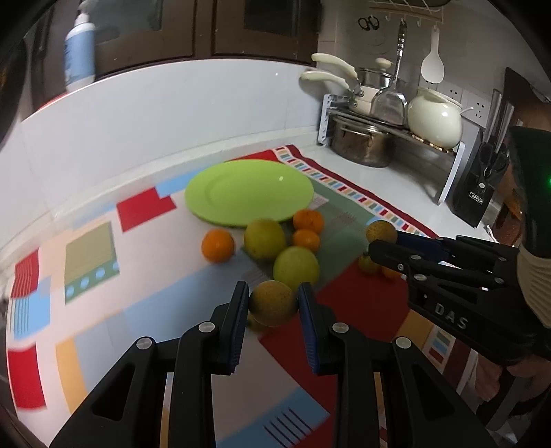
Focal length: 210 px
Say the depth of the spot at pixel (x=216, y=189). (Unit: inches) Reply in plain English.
Along the camera's viewing axis, the spot at pixel (x=216, y=189) is 14.5 in out.
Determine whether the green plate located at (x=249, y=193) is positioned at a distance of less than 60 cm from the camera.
Yep.
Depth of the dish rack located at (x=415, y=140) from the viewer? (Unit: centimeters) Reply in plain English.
The dish rack located at (x=415, y=140) has a depth from the camera of 37.7 cm.
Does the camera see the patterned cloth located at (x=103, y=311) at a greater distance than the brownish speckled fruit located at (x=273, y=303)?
Yep.
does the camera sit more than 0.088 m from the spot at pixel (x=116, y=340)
Yep.
